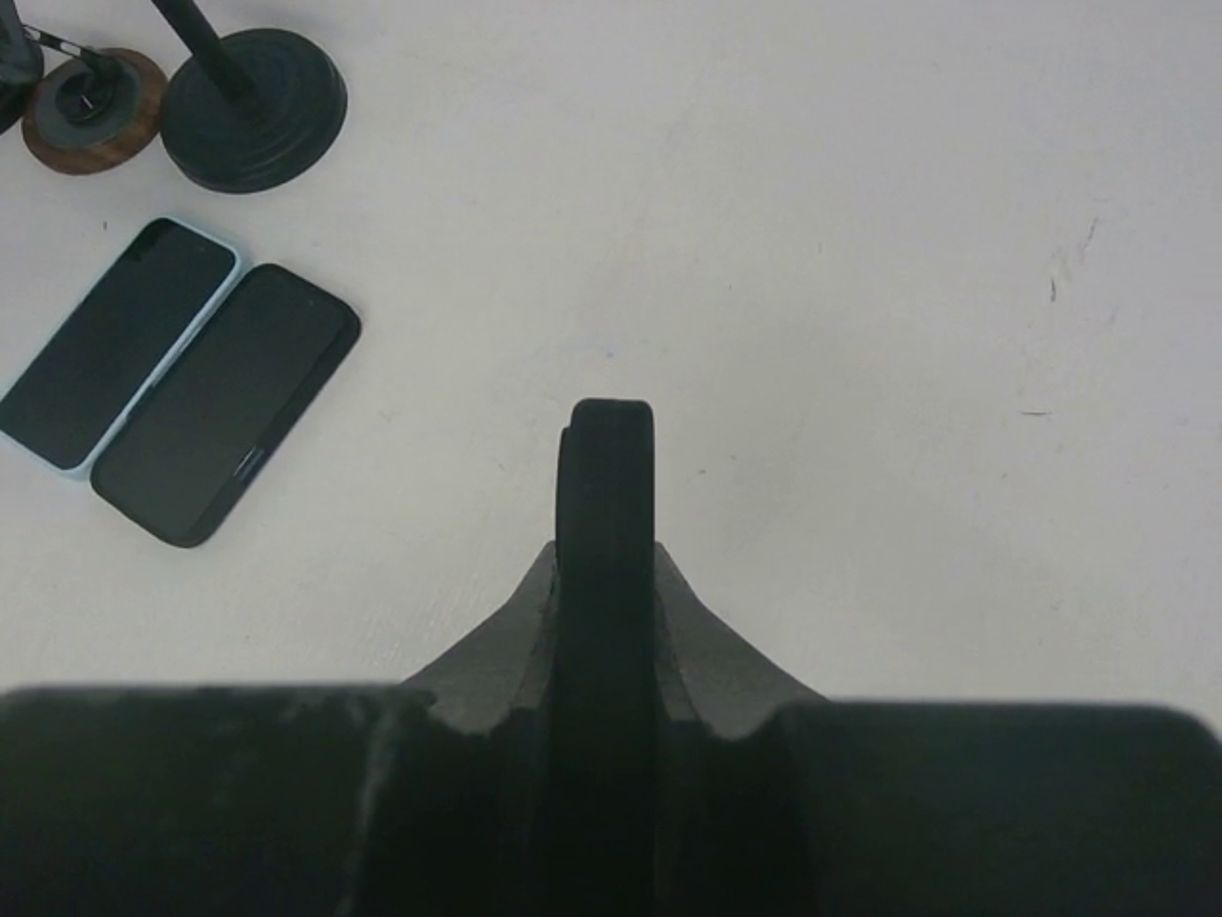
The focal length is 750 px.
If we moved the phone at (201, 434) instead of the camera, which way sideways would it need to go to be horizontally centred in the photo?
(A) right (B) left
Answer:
(A)
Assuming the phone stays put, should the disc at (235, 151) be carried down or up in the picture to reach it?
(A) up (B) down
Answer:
(B)
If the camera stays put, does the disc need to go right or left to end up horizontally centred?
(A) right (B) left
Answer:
(A)
